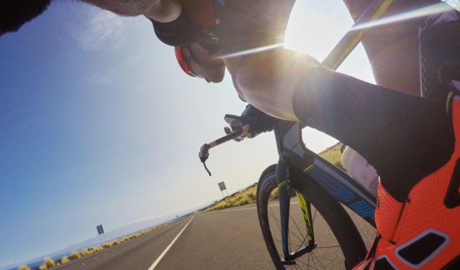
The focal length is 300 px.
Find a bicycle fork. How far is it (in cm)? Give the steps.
Location: (286, 216)
Edge pixels: (280, 159), (294, 263)
Size in the image = sqrt((294 - 280)^2 + (263 - 159)^2) = 105 px
Real size ≈ 32.9 cm
Depth = focal length * real size / size in the image = 300 * 32.9 / 105 = 94.0 cm
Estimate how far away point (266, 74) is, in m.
0.528
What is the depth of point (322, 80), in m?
0.485
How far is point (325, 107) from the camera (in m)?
0.476
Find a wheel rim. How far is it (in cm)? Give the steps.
Location: (299, 237)
Edge pixels: (266, 195), (336, 267)
Size in the image = sqrt((336 - 266)^2 + (267 - 195)^2) = 100 px
Real size ≈ 41.8 cm
Depth = focal length * real size / size in the image = 300 * 41.8 / 100 = 125.4 cm
